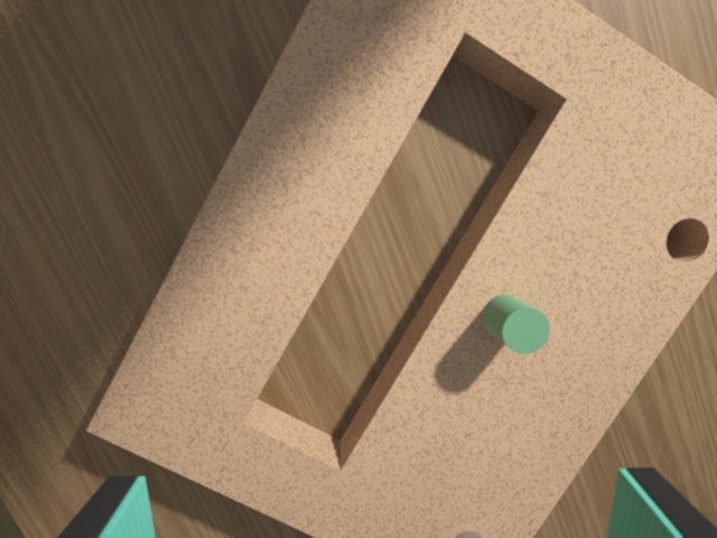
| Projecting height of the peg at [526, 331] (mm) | 20 |
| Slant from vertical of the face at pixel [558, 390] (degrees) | 90 |
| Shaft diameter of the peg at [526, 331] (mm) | 16 |
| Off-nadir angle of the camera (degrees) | 10 |
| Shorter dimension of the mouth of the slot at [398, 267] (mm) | 42 |
